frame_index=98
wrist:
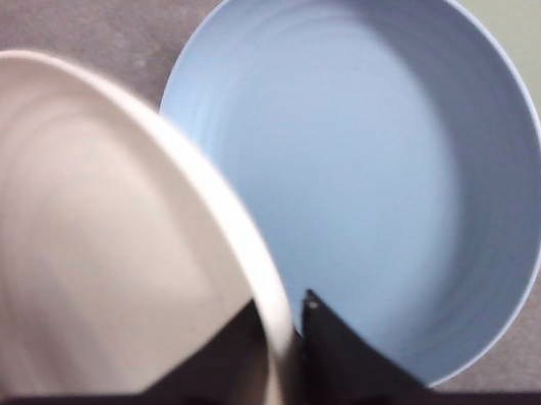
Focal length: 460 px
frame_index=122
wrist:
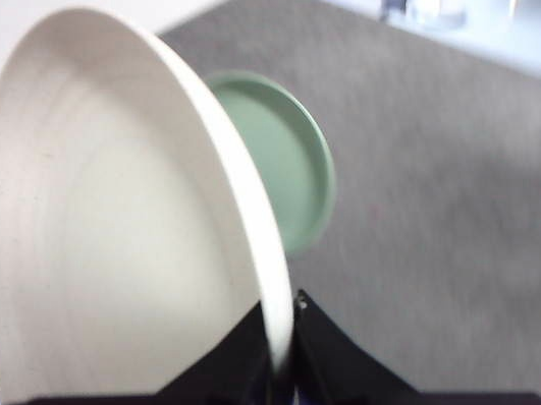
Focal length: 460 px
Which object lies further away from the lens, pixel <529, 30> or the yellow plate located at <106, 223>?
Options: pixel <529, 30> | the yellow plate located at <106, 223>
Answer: pixel <529, 30>
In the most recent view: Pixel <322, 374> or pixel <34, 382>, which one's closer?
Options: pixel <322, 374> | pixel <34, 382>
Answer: pixel <322, 374>
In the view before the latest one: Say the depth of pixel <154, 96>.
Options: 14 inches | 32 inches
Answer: 14 inches
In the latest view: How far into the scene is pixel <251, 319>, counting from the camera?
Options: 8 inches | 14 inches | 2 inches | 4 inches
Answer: 4 inches
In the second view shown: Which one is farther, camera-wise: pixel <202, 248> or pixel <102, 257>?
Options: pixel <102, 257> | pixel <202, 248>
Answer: pixel <102, 257>
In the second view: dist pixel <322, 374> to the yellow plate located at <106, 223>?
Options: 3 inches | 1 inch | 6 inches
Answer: 6 inches
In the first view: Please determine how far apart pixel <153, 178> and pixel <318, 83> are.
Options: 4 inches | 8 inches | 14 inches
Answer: 4 inches
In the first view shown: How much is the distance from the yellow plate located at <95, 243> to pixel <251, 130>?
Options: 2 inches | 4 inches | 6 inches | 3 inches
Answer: 4 inches
